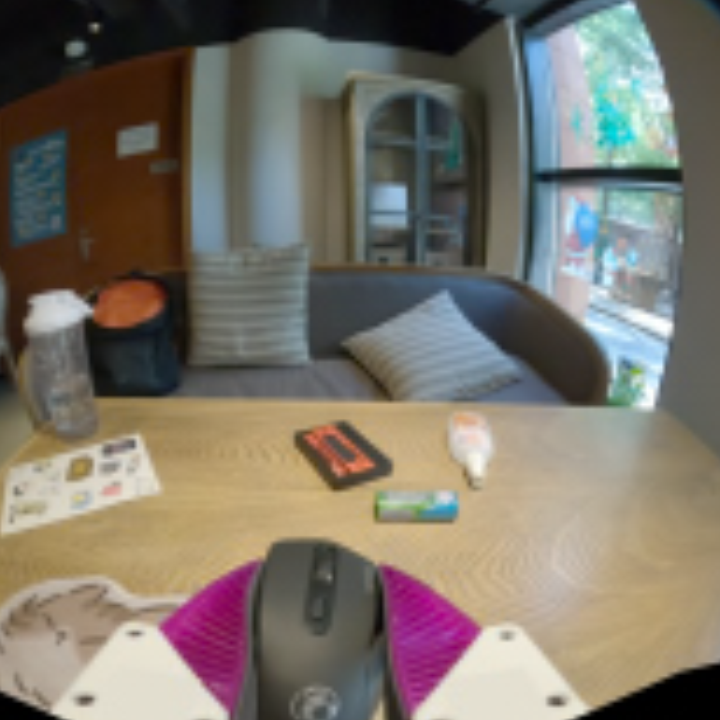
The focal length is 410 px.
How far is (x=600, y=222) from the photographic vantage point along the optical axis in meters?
1.541

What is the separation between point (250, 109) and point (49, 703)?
274.9 cm

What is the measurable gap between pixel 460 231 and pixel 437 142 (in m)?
0.596

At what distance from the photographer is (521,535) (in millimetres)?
377

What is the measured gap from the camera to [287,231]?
2507mm

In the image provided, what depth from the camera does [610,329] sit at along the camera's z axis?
1.587m

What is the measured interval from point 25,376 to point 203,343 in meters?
0.628

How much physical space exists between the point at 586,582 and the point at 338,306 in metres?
1.269

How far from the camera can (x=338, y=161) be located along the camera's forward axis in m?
2.453

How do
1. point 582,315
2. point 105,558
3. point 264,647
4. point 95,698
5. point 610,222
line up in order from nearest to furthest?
1. point 95,698
2. point 264,647
3. point 105,558
4. point 610,222
5. point 582,315

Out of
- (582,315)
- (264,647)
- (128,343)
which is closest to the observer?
(264,647)

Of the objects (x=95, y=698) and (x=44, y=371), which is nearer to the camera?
(x=95, y=698)

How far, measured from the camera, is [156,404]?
0.626 meters

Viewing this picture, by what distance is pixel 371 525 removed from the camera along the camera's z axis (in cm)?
39.0

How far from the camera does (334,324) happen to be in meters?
1.483

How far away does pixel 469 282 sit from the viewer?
1548 millimetres

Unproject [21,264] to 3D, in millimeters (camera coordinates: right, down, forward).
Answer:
(-2614, -896, 2329)

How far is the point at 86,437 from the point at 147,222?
2.521 m

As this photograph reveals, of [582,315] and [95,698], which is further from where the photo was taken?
[582,315]

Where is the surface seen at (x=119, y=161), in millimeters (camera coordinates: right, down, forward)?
(-1622, -1489, 2266)

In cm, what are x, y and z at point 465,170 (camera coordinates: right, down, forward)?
(67.3, -119.9, 230.9)

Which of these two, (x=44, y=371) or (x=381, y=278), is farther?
(x=381, y=278)

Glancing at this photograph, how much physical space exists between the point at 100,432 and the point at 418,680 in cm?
61.1
